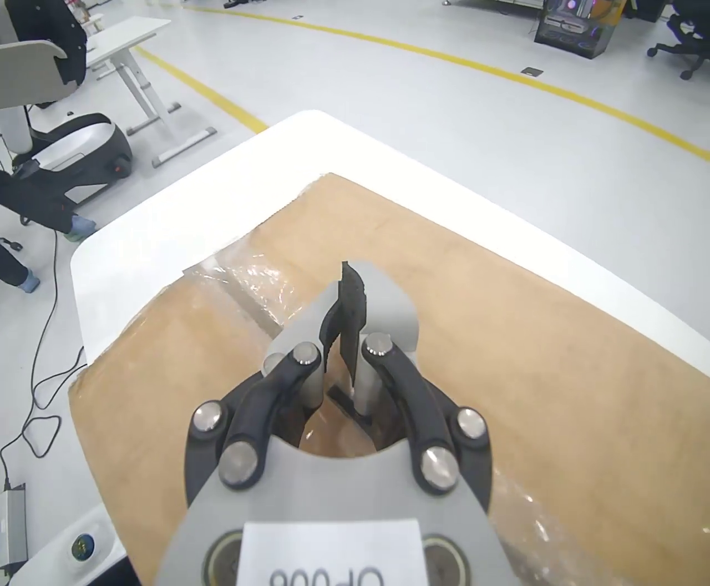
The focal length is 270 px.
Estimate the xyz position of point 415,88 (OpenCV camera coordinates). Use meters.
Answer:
(0.454, -1.301, 1.710)

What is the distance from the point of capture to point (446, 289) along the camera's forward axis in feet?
0.49

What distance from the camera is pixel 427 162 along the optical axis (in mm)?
1347

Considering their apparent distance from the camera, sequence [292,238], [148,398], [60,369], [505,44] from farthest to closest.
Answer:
[505,44], [60,369], [292,238], [148,398]

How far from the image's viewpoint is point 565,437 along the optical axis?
0.10m

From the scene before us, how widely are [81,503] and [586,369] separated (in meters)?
1.38

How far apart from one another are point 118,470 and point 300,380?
13.0 centimetres

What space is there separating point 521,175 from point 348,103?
1.19m

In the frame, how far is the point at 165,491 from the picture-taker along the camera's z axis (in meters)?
0.12

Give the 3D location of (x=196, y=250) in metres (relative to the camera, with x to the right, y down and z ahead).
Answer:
(-0.243, -0.053, 0.425)

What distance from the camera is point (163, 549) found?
106 mm

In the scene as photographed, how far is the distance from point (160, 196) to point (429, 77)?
6.555ft

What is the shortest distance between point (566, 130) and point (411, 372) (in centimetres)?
190.0

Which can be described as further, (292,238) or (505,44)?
(505,44)

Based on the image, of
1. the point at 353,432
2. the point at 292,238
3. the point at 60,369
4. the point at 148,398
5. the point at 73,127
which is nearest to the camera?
the point at 353,432

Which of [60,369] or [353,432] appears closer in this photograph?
[353,432]

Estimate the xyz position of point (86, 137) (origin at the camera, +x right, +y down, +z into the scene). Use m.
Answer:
(-1.522, -0.856, 1.440)

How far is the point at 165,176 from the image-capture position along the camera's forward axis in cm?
160.7

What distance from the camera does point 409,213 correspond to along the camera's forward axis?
0.18m

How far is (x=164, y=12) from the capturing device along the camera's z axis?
13.684 feet

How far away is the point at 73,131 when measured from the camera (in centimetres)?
142.8

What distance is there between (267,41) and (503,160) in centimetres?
275.2
